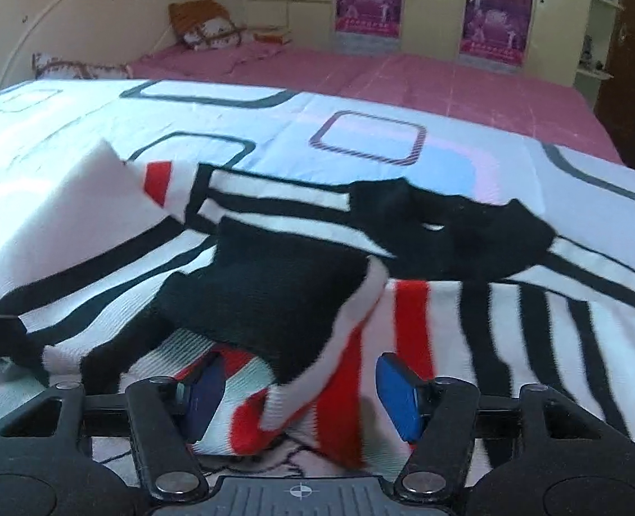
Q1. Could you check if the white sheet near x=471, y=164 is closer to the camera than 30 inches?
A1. Yes

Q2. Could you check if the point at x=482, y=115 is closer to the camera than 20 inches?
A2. No

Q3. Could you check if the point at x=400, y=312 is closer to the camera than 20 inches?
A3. Yes

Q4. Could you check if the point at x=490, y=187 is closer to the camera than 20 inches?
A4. Yes

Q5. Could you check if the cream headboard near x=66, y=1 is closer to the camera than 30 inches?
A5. No

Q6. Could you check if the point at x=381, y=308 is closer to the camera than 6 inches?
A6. No

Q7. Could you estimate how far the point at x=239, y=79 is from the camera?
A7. Approximately 57.8 inches

